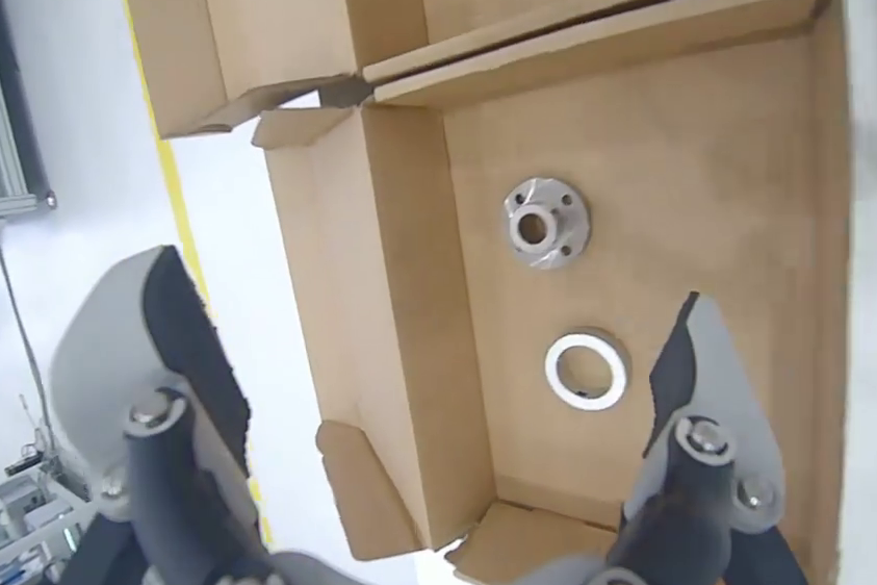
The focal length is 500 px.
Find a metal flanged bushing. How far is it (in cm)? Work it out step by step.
Location: (544, 211)
Opposite edges: (540, 177), (554, 268)
Span in pixels = √((554 - 540)² + (268 - 177)²) = 92 px
True span ≈ 5.5 cm
Distance = focal length × true span / span in pixels = 500 × 5.5 / 92 = 29.9 cm
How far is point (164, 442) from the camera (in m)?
0.073
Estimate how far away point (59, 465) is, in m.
3.563
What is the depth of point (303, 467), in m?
1.805
